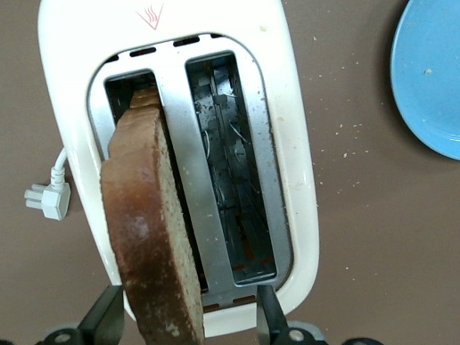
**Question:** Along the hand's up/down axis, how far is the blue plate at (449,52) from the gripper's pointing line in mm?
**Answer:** up by 159

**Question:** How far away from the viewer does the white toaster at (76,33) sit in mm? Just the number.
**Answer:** 161

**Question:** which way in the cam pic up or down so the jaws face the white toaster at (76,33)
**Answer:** up

